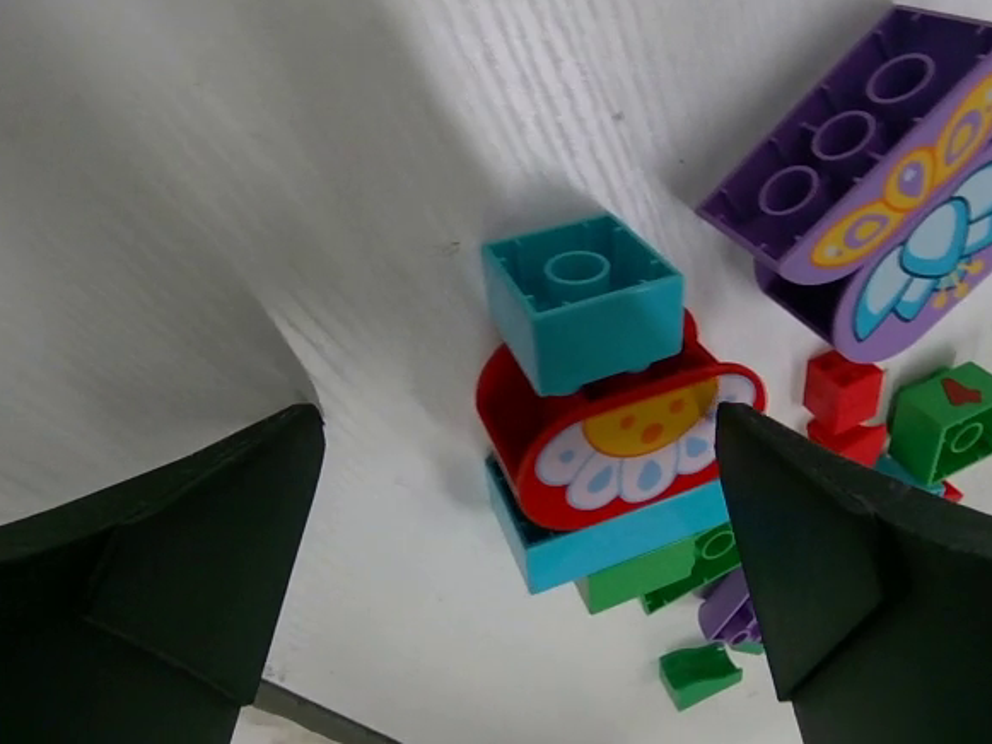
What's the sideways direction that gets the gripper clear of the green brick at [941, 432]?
left
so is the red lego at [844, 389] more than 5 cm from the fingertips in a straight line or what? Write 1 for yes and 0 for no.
1
